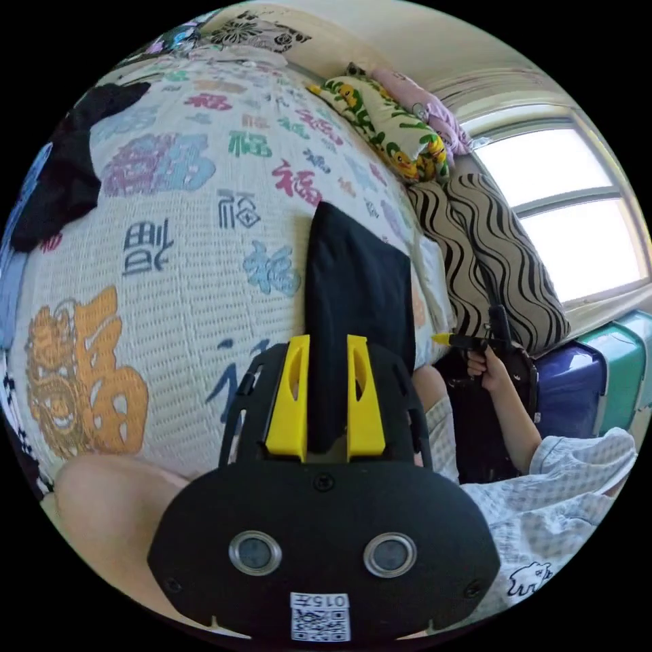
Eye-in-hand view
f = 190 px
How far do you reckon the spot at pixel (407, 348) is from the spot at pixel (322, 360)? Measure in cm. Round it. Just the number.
27
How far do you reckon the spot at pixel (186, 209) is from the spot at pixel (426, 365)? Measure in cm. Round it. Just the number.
63
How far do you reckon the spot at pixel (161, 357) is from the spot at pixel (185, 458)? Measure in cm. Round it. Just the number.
11
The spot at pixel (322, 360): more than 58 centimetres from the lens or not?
no
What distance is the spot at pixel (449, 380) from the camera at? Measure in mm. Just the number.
661
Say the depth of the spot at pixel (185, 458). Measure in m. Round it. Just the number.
0.14
